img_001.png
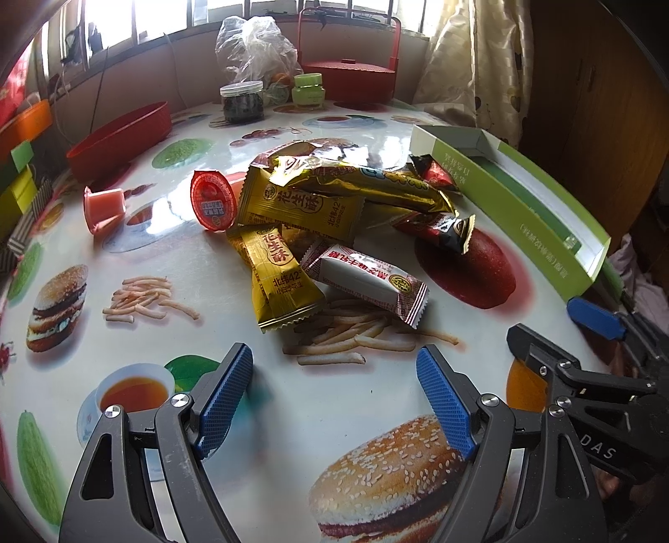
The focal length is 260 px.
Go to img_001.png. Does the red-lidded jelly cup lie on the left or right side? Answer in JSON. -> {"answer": "left"}
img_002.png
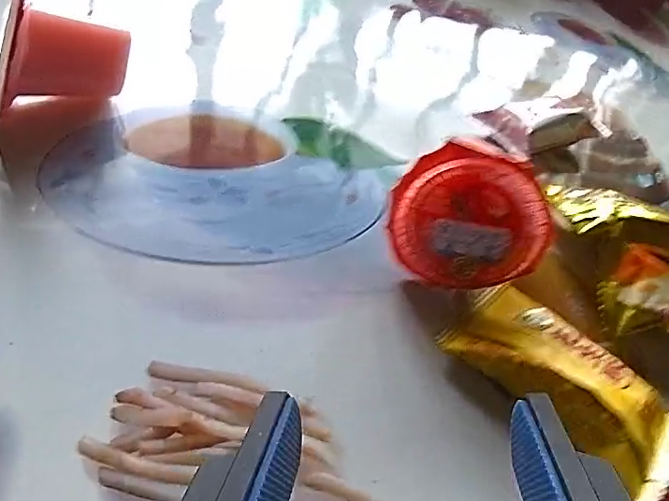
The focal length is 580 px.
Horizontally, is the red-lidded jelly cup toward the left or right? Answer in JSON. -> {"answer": "right"}
